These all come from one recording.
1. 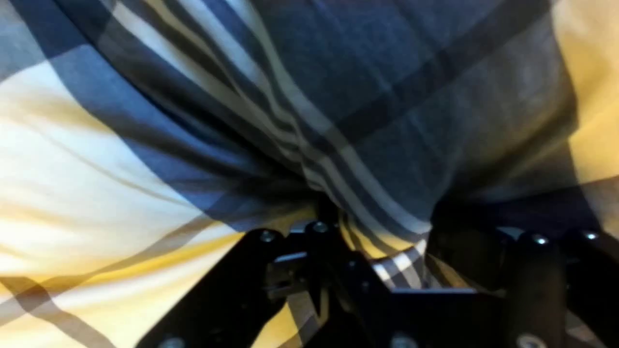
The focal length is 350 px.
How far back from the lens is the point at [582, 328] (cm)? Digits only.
10.2
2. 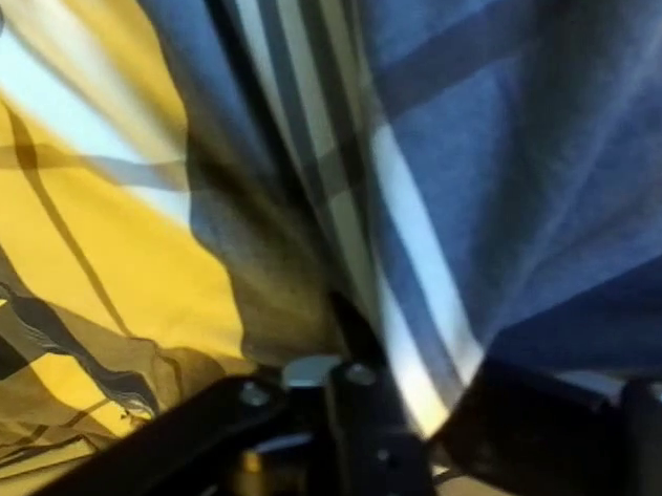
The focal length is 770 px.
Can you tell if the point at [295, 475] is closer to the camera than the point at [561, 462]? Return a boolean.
False
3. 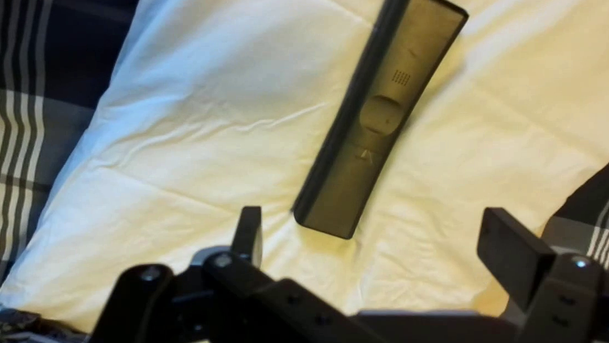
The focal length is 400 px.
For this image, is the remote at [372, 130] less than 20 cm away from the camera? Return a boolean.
False
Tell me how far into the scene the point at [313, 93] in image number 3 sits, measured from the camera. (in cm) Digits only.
30.0
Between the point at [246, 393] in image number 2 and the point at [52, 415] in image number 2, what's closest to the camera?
point at [246, 393] in image number 2
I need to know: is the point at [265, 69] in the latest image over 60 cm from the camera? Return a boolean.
False
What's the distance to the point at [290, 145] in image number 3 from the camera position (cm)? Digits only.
31.2
